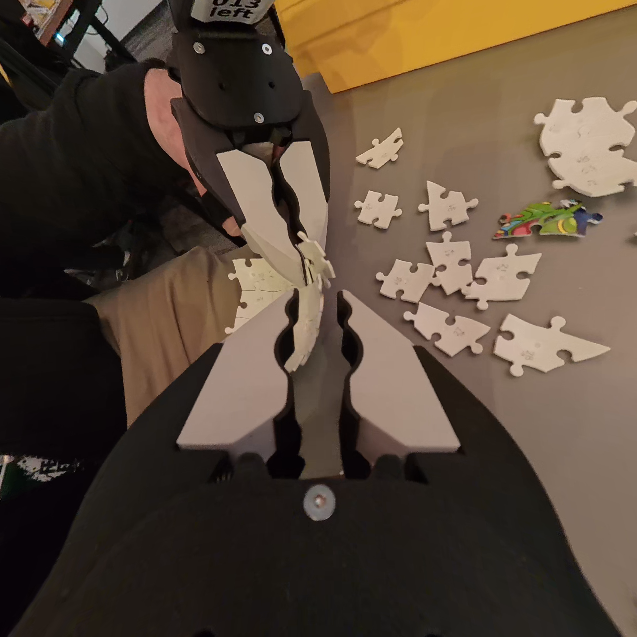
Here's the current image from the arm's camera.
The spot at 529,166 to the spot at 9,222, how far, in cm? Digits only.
43

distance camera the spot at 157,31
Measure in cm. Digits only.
323

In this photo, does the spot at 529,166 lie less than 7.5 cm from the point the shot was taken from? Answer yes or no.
no

